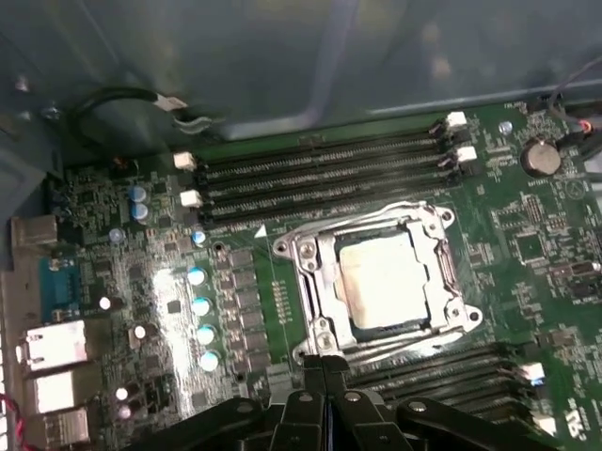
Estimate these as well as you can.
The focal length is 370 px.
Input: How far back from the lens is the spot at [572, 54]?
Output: Roughly 19.0 centimeters.
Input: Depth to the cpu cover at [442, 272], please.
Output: Roughly 19.7 centimeters.
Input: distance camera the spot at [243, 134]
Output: Roughly 20.8 centimeters.
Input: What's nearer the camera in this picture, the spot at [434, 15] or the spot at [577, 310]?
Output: The spot at [434, 15].
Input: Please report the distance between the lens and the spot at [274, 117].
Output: Roughly 20.1 centimeters.
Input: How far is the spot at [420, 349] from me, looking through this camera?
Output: Roughly 19.2 centimeters.
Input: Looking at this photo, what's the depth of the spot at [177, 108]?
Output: Roughly 16.9 centimeters.
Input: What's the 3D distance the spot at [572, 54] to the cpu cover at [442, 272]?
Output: Roughly 13.1 centimeters.
